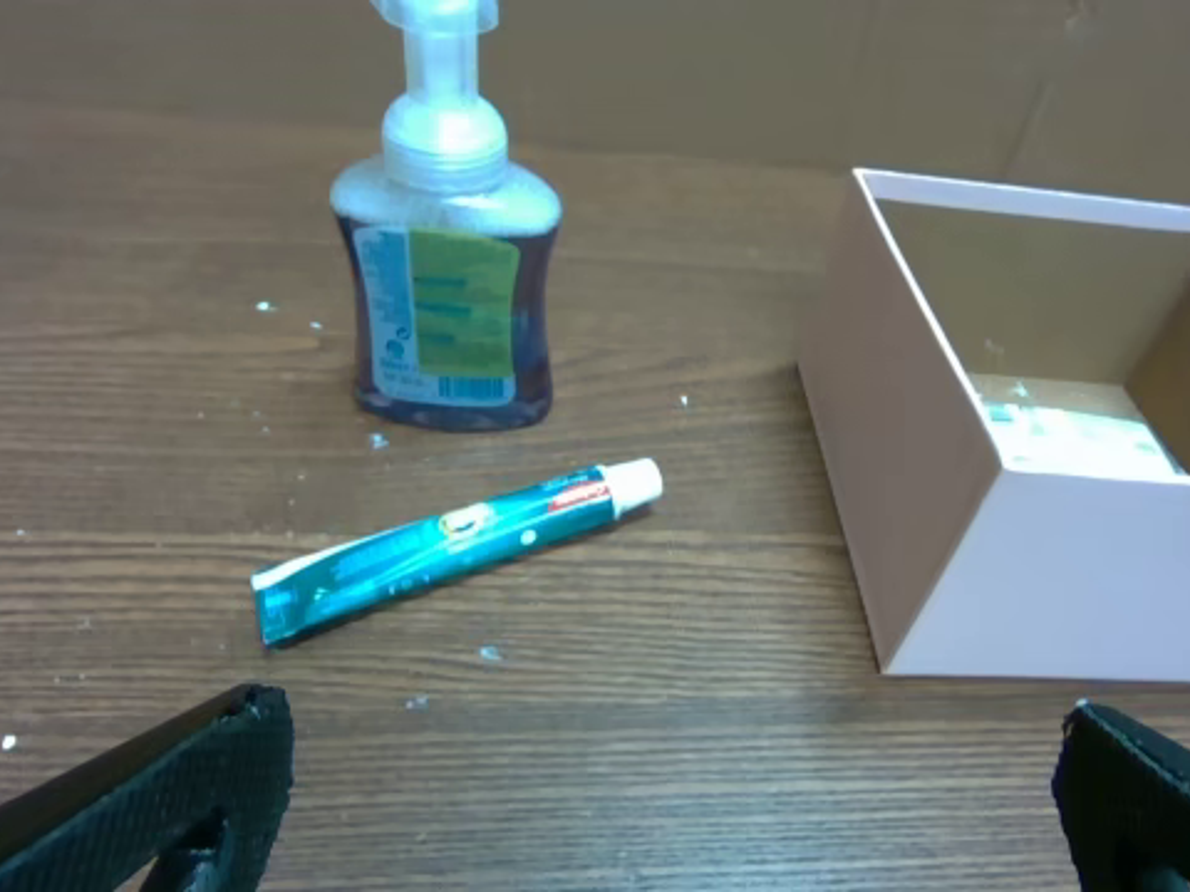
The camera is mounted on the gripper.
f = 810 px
| the teal toothpaste tube seen at (x=316, y=590) span across | 0.9 inches |
| camera depth of the teal toothpaste tube seen at (x=316, y=590) | 10.4 inches |
| the teal toothpaste tube seen at (x=316, y=590) len | 5.7 inches |
